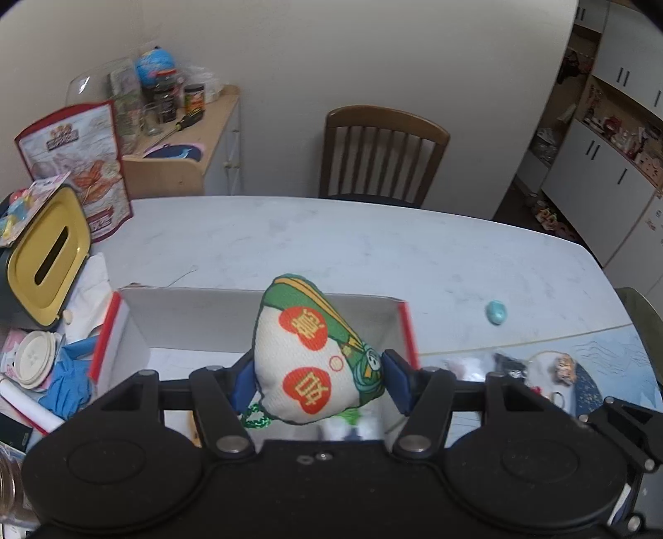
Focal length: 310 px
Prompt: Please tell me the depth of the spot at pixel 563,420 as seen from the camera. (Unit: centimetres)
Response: 5.4 cm.

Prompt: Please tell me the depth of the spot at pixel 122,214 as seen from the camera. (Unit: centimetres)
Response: 43.8 cm.

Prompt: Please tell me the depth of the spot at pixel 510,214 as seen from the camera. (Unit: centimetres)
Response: 215.8 cm.

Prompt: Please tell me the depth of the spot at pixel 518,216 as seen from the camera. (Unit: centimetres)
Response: 216.2 cm.

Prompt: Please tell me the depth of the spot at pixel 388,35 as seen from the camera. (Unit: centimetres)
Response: 77.7 cm.

